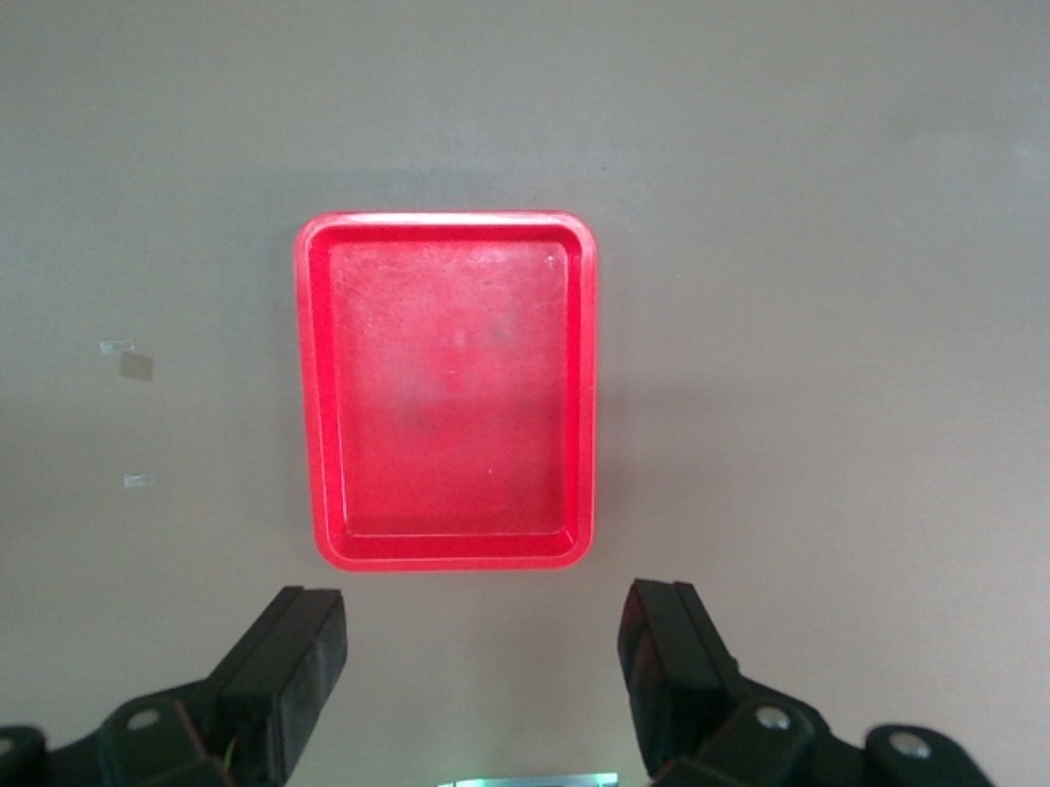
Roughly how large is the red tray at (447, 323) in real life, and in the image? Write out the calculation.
True size ≈ 32.7 cm
Edge pixels: (445, 214), (448, 568)
Apparent size = sqrt((448 - 445)^2 + (568 - 214)^2) = 354 px
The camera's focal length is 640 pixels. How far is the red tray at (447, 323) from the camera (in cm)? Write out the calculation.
Depth = focal length * true size / apparent size = 640 * 32.7 / 354 = 59.1 cm
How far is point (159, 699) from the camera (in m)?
0.15
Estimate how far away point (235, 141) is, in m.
0.56
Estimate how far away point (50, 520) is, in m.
0.62
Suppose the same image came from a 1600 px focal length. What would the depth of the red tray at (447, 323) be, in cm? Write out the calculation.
Depth = focal length * true size / apparent size = 1600 * 32.7 / 354 = 147.8 cm
